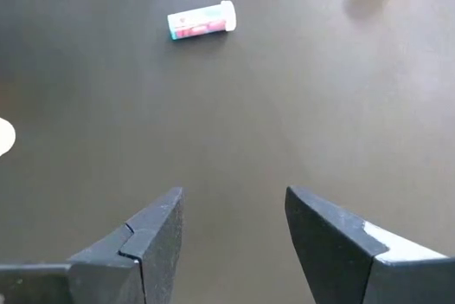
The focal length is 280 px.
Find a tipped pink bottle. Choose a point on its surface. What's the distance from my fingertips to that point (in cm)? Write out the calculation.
Where the fingertips would meet: at (241, 202), depth ≈ 10.9 cm
Tipped pink bottle: at (201, 21), depth ≈ 26.5 cm
Ahead = object depth - fingertip depth = 26.5 - 10.9 = 15.6 cm
Right of the fingertips ≈ -2.2 cm
Down from the fingertips ≈ -14.5 cm
Total distance = √(ahead² + right² + down²) = √(15.6² + (-2.2)² + (-14.5)²) = 21.4 cm
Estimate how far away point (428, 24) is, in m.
0.32
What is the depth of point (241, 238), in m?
0.25
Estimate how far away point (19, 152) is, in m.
0.24
